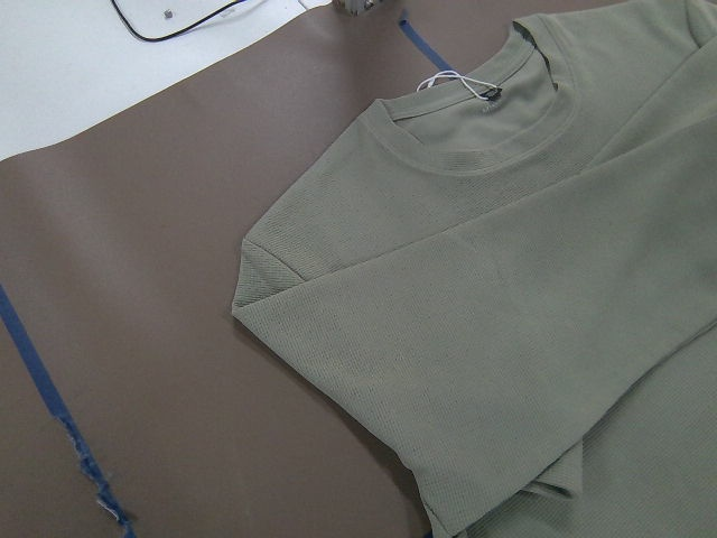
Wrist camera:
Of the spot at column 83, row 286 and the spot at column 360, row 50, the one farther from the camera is the spot at column 360, row 50.
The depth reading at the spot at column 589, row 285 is 37.4 cm.
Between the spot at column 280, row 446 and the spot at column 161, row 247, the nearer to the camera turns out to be the spot at column 280, row 446.
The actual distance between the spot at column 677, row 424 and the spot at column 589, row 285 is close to 10.6 cm.
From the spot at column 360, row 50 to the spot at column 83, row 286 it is 30.1 cm.
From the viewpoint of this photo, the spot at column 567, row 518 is 31.9 cm away.
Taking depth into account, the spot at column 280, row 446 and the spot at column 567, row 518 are 18.3 cm apart.
